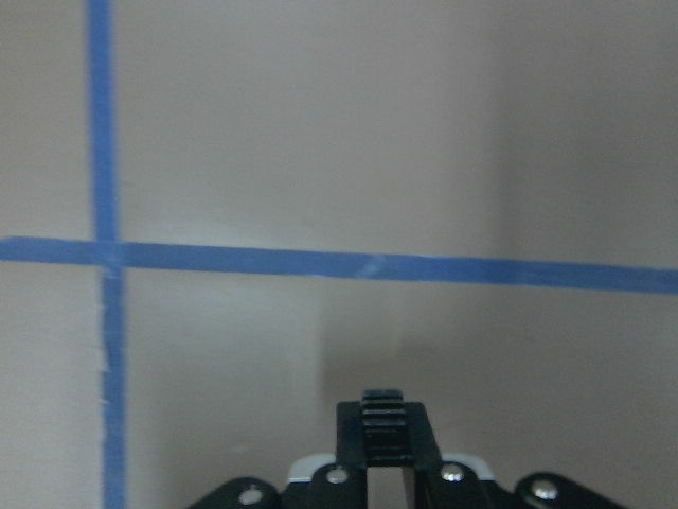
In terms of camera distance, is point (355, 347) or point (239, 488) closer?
point (239, 488)

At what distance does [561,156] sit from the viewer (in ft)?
0.629

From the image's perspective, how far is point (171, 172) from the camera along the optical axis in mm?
193

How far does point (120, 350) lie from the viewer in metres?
0.195

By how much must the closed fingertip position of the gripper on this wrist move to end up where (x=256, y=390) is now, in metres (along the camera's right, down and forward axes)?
(-0.046, -0.004, 0.035)

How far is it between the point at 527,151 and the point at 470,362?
86mm

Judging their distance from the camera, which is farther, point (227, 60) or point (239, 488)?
point (227, 60)

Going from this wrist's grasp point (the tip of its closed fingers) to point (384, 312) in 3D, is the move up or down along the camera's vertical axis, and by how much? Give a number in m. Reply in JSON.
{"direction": "up", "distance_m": 0.035}

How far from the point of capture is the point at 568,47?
0.190 meters

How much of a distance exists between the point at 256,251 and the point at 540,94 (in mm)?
126

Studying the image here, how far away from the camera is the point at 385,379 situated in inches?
7.66

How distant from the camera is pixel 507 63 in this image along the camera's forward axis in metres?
0.191

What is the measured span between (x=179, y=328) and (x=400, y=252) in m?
0.092

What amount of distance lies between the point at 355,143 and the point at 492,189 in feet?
0.185

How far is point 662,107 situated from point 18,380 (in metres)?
0.276

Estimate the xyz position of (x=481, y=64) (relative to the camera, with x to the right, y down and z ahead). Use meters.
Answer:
(0.054, -0.075, 0.191)

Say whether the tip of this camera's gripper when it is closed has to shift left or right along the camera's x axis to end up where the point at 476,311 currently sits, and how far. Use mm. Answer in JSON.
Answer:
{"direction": "right", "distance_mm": 40}

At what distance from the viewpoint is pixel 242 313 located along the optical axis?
19.4 centimetres

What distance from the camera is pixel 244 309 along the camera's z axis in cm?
19.4

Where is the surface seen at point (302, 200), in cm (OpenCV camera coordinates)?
(-1.5, -2.2, 19.3)

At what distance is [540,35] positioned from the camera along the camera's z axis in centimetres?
19.0

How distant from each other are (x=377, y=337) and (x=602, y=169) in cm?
11.0

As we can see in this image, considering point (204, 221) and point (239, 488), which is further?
point (204, 221)

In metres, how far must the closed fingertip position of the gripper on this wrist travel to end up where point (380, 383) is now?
0.035

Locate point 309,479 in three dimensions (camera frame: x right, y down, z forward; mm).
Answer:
(-7, 52, 114)
